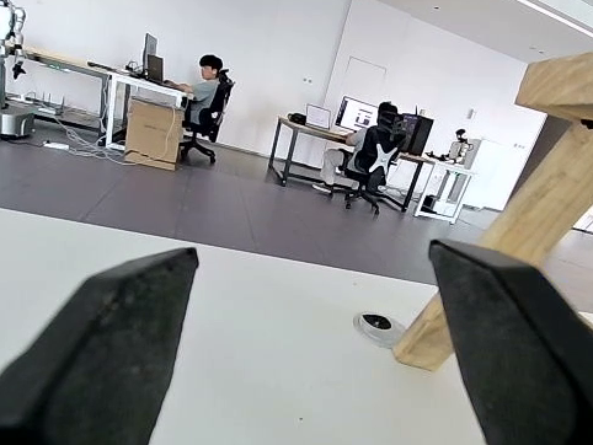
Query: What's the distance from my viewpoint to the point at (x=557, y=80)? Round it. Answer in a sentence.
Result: The distance between the lens and the point at (x=557, y=80) is 24 cm.
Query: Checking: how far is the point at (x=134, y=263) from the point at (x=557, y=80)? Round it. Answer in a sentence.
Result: The direct distance between the point at (x=134, y=263) and the point at (x=557, y=80) works out to 27 cm.
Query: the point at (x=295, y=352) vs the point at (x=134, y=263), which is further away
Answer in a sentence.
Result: Seen from the camera, of the point at (x=295, y=352) and the point at (x=134, y=263) the further one is the point at (x=295, y=352).
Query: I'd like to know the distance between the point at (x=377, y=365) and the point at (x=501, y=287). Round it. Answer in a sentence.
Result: The straight-line distance between the point at (x=377, y=365) and the point at (x=501, y=287) is 28 cm.
